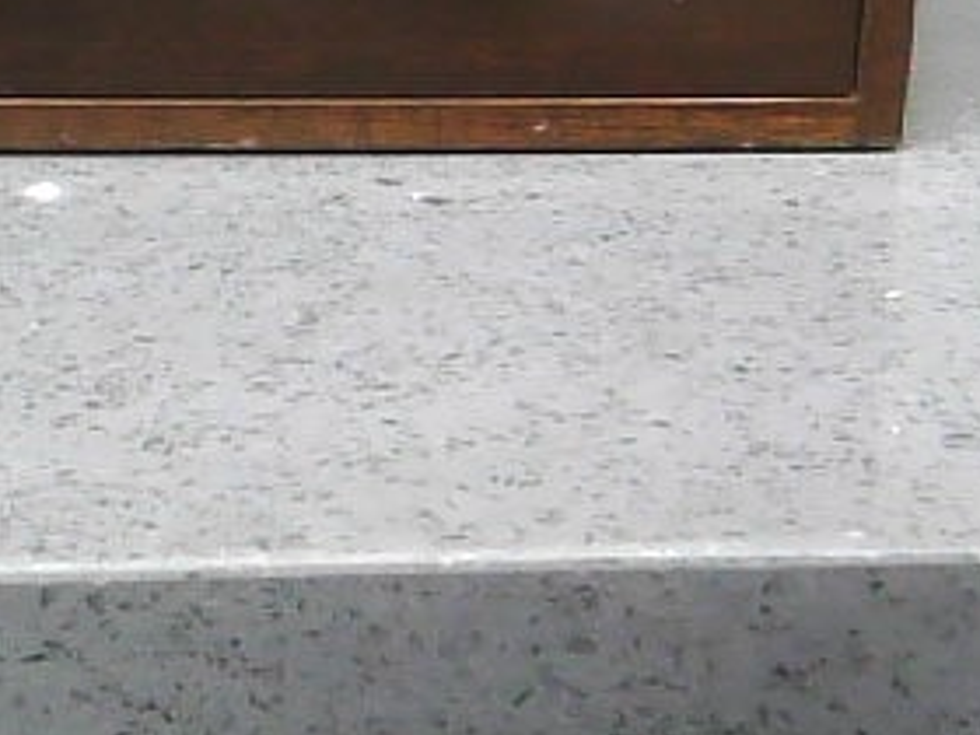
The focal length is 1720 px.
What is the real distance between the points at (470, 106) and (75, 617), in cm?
19.4
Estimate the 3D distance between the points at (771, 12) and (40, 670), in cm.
23.3
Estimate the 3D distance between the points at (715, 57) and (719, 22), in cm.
0.9
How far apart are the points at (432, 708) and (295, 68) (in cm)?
19.4
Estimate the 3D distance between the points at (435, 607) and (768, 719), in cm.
5.5
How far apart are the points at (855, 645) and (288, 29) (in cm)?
21.7
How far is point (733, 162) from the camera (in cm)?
41.8
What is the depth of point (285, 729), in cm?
26.7
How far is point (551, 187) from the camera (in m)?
0.42
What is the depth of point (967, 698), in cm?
26.8
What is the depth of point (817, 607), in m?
0.26
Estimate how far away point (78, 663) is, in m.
0.26
